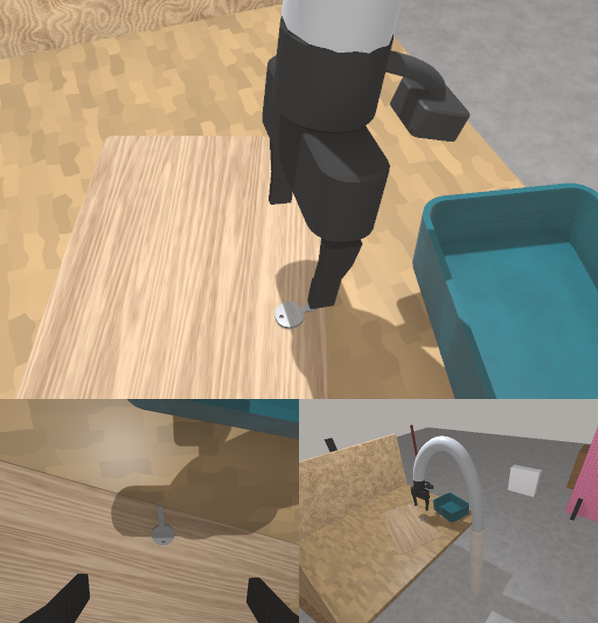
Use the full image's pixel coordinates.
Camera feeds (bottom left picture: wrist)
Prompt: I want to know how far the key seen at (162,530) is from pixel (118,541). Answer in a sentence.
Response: Measured in 3D, the distance from the key seen at (162,530) to pixel (118,541) is 54 millimetres.

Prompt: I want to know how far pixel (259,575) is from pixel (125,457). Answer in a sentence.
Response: Measured in 3D, the distance from pixel (259,575) to pixel (125,457) is 221 millimetres.

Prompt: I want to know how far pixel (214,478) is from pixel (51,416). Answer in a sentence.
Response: Measured in 3D, the distance from pixel (214,478) to pixel (51,416) is 163 millimetres.

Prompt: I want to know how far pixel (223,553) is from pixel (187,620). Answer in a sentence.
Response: Measured in 3D, the distance from pixel (223,553) to pixel (187,620) is 119 millimetres.

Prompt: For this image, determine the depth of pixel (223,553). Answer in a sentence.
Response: Pixel (223,553) appears at a camera distance of 218 millimetres.

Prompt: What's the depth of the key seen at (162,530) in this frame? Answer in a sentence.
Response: In this image, the depth of the key seen at (162,530) is roughly 204 millimetres.

